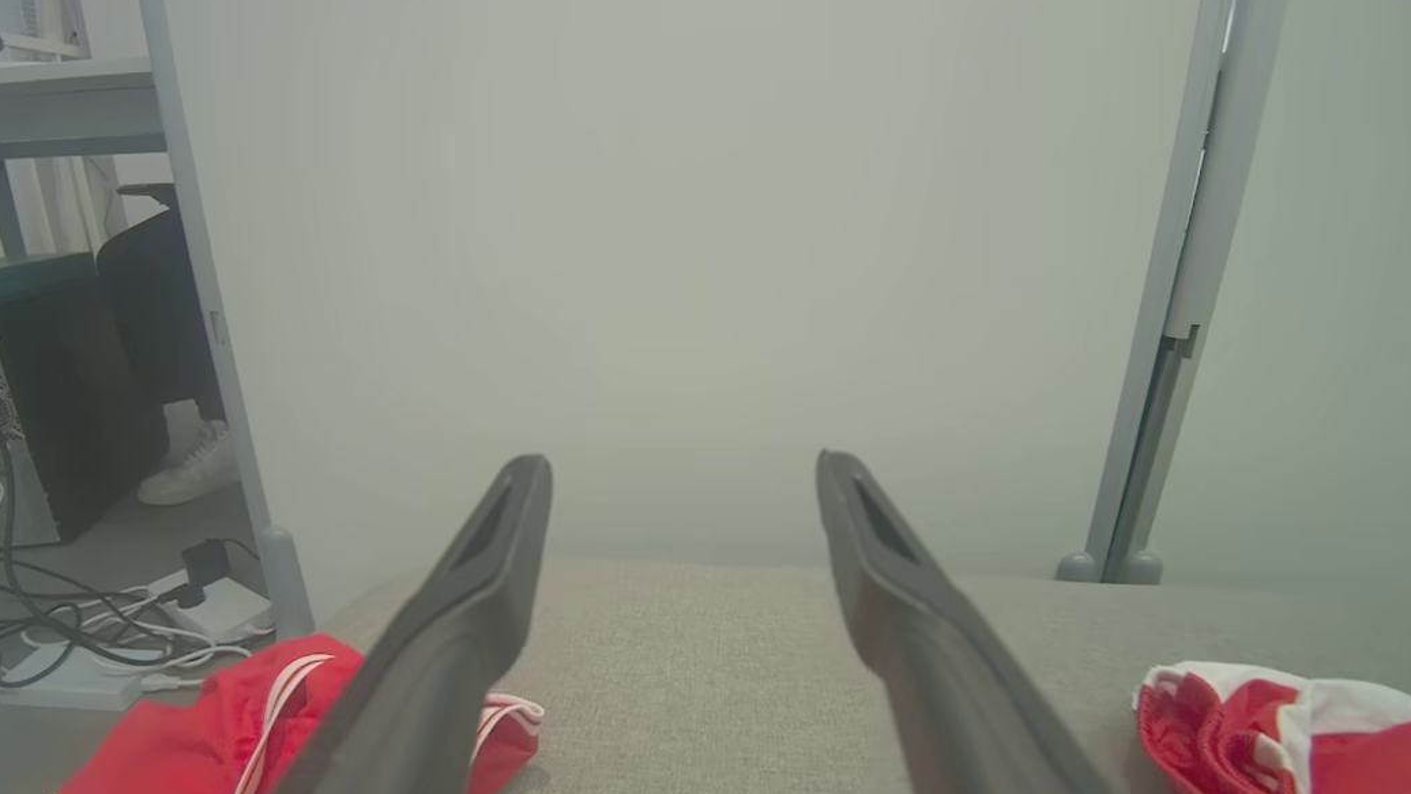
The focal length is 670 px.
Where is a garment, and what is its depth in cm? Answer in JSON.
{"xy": [146, 282], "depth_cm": 143.6}
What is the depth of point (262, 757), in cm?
23.7
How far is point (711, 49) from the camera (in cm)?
61.1
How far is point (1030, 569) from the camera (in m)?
0.772
